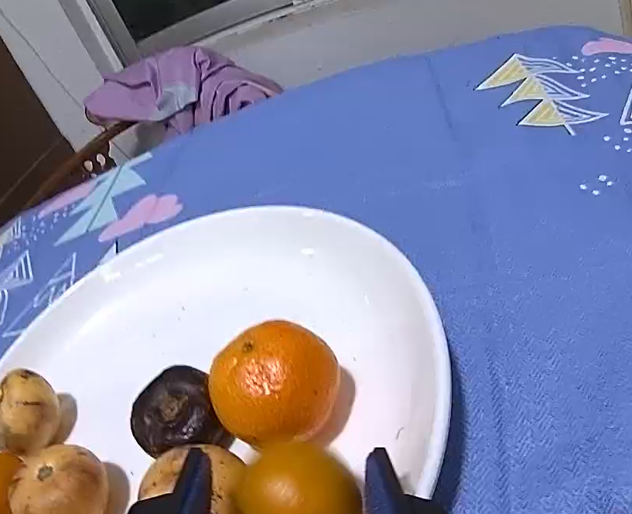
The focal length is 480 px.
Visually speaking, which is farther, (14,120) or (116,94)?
(14,120)

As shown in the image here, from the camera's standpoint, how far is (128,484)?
17.7cm

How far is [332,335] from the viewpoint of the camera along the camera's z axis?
204 millimetres

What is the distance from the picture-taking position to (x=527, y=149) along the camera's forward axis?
281mm

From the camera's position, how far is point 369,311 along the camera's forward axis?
0.641 ft

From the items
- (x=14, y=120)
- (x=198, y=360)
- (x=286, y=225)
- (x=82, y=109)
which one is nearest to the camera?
(x=198, y=360)

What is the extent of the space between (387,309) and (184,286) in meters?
0.133

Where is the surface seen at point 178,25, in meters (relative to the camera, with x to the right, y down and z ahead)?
(-0.391, -0.708, 1.268)

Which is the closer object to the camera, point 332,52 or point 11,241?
point 11,241

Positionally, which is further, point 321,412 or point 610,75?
point 610,75

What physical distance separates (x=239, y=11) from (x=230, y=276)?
1.231 metres

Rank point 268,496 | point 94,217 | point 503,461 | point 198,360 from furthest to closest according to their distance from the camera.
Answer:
point 94,217 > point 198,360 > point 503,461 > point 268,496

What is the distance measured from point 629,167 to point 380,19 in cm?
106.7

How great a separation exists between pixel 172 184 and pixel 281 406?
0.311 metres

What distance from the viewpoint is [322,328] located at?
210 millimetres

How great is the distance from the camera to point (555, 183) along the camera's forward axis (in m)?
0.249

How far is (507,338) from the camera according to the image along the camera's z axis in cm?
18.4

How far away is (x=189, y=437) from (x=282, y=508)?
67mm

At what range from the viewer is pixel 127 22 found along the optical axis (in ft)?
4.166

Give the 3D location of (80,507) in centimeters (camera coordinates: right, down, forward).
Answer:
(-9.0, 9.2, 14.7)

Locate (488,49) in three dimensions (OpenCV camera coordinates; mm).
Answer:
(169, -210, 420)

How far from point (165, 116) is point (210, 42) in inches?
14.86

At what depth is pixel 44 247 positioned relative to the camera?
0.443 meters
